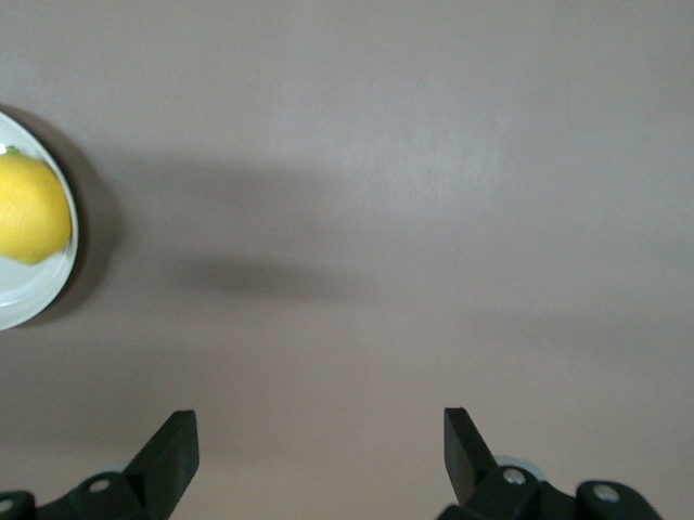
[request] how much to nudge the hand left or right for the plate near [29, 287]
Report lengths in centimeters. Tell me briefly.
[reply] Just about 26.5 cm to the left.
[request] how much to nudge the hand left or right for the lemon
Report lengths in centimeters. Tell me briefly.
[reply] Just about 23.0 cm to the left.
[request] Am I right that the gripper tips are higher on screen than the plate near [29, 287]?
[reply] Nope.
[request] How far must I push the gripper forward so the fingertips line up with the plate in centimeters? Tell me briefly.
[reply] 20.2 cm.
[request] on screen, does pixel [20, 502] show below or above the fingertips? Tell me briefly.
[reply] In the 2D image, pixel [20, 502] is below the fingertips.
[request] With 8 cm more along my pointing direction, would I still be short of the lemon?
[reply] yep
